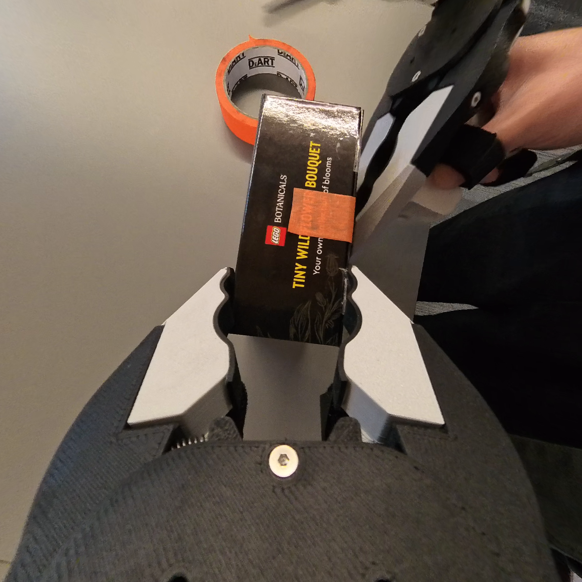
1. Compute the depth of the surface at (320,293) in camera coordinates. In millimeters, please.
Approx. 122 millimeters.
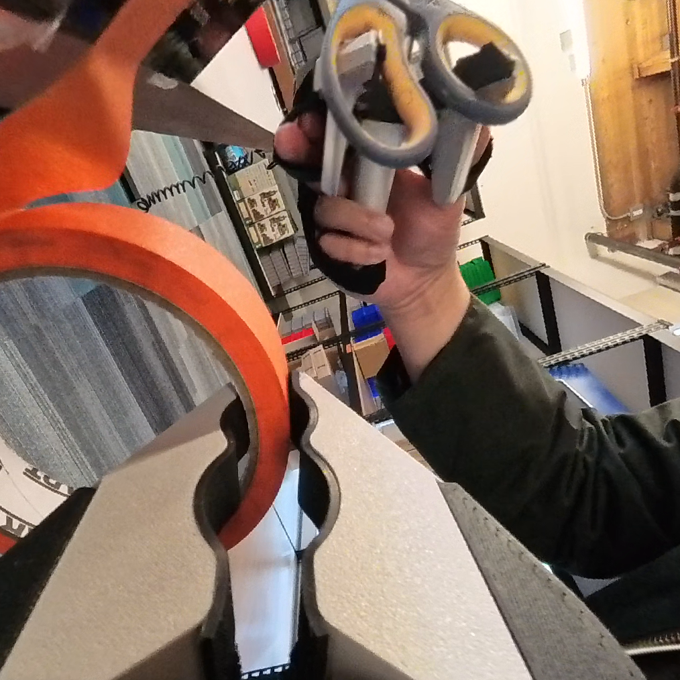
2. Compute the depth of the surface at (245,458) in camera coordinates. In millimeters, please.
Approx. 125 millimeters.
